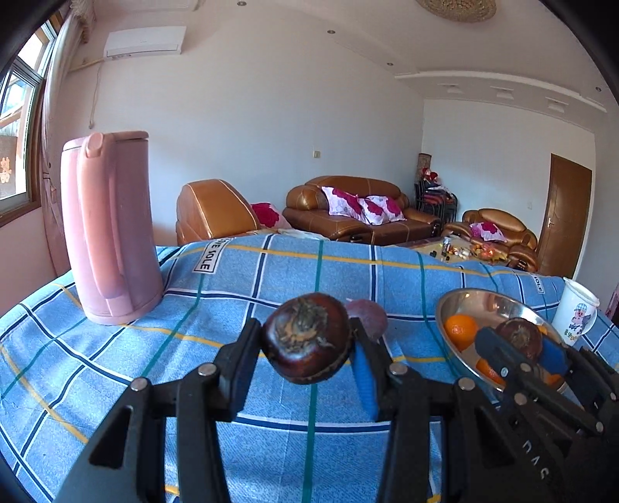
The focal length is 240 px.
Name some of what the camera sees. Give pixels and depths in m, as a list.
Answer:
- bowl [484,300]: 0.293 m
- tall pink kettle [106,228]: 0.150 m
- dark brown wrinkled fruit [308,348]: 0.093 m

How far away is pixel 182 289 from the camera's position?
0.298 metres

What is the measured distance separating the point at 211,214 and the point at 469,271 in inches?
43.52

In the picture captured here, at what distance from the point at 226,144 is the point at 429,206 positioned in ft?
10.432

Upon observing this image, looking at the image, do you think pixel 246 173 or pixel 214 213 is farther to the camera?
pixel 246 173

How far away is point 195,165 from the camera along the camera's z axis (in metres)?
1.987

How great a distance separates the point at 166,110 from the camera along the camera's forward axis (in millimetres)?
1598

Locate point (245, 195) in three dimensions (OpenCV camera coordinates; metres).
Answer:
(-0.601, -0.736, 2.390)

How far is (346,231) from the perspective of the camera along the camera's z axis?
205.6 centimetres

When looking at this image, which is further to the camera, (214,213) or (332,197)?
(332,197)

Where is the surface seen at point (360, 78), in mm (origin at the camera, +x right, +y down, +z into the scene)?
(835, -2685, 2566)

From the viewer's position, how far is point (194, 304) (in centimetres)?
28.3

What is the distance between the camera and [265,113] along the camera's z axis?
2156 millimetres

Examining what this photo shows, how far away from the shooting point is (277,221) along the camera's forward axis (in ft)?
6.274

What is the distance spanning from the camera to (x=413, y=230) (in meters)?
2.660

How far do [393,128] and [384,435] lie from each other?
415.2 cm

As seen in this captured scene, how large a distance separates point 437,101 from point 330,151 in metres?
2.878

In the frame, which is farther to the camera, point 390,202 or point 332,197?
point 390,202
